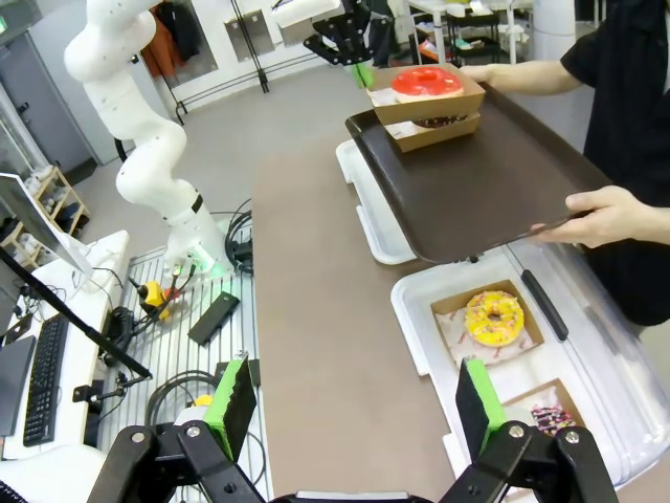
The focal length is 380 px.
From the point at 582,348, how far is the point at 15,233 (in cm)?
317.2

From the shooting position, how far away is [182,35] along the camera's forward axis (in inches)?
127.95

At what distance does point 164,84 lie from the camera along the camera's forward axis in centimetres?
354.3

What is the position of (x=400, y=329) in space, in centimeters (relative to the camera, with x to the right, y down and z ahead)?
(10.6, 11.6, 61.0)

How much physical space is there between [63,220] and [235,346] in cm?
297.1

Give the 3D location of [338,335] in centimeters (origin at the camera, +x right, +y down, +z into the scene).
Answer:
(0.5, 13.0, 63.2)

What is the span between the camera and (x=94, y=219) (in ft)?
9.368

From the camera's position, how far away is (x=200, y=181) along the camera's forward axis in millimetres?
2774

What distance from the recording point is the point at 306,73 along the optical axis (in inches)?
149.87

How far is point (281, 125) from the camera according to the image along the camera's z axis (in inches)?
121.44

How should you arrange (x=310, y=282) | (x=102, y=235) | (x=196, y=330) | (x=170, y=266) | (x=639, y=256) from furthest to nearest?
(x=102, y=235), (x=170, y=266), (x=196, y=330), (x=310, y=282), (x=639, y=256)

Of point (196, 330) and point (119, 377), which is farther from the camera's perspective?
point (196, 330)

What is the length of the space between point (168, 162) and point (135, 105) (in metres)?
0.162

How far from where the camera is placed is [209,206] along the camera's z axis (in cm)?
250.1

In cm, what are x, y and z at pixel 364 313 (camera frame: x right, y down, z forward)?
(5.0, 9.4, 64.8)

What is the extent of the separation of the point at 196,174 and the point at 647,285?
300.8 centimetres

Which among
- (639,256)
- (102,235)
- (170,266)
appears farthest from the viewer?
(102,235)

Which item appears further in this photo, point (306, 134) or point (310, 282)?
point (306, 134)

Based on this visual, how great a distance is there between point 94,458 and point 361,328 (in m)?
0.454

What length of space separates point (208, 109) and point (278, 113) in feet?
3.709

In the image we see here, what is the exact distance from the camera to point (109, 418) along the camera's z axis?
0.770 metres

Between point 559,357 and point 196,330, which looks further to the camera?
point 196,330

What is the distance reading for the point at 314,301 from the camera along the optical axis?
69.4 cm
